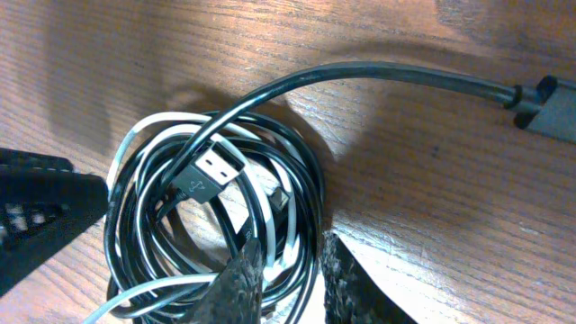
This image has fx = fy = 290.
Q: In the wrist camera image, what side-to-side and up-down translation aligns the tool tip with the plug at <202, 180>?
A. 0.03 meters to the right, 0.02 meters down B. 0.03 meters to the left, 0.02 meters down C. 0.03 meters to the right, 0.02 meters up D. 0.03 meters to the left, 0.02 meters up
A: D.
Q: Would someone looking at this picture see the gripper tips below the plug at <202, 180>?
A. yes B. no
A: A.
